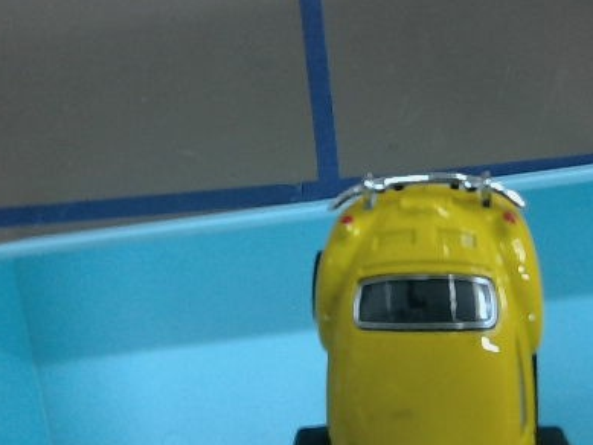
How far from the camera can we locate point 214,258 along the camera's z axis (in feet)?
1.140

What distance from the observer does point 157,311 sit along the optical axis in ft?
1.165

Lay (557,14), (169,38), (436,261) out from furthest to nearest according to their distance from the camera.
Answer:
(169,38)
(557,14)
(436,261)

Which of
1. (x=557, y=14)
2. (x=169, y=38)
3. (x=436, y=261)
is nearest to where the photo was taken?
(x=436, y=261)

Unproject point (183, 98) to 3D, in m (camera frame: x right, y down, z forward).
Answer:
(-0.053, -0.059, 0.344)

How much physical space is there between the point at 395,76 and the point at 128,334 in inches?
7.08

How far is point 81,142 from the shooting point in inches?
13.92

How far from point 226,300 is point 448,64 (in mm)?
155

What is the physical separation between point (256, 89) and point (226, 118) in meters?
0.020

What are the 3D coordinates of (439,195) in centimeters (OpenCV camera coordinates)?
(2.9, -0.5, 14.2)

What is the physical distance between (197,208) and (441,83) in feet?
0.431

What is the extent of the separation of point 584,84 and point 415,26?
84mm

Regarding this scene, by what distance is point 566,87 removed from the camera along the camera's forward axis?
1.052 feet

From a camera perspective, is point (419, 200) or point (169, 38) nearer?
point (419, 200)

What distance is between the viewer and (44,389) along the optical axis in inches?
14.53

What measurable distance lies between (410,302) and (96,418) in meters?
0.281

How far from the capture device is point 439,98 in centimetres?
32.9

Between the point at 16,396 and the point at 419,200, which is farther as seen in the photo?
the point at 16,396

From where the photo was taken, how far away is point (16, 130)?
14.05 inches

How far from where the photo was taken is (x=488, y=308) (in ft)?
0.411

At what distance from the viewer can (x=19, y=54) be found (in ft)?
1.153

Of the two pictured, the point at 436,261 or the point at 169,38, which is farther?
the point at 169,38

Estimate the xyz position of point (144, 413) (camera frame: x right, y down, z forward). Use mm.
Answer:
(-75, 95, 364)
